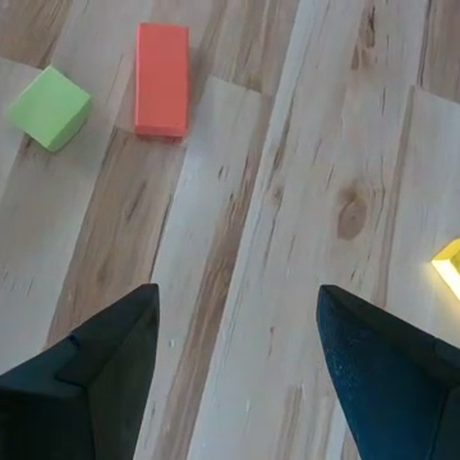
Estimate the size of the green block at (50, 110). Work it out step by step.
True size ≈ 3.6 cm
Edges: (30, 137), (72, 82)
Size in pixels = √((72 − 30)² + (137 − 82)²) = 69 px
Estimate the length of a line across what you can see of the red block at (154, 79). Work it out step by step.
True size ≈ 2.9 cm
Edges: (135, 79), (187, 81)
Size in pixels = √((187 − 135)² + (81 − 79)²) = 52 px
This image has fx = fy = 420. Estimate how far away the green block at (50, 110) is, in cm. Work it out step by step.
Distance = focal length × true size ÷ size in pixels = 420 × 3.6 ÷ 69 = 21.9 cm
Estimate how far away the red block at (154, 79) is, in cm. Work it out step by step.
Distance = focal length × true size ÷ size in pixels = 420 × 2.9 ÷ 52 = 23.4 cm
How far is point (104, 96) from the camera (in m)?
0.239
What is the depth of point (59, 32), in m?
0.238
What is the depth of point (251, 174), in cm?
25.0
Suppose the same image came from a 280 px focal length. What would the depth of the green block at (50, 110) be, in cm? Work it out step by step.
Distance = focal length × true size ÷ size in pixels = 280 × 3.6 ÷ 69 = 14.6 cm
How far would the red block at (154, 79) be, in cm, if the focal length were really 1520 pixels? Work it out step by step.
Distance = focal length × true size ÷ size in pixels = 1520 × 2.9 ÷ 52 = 84.8 cm
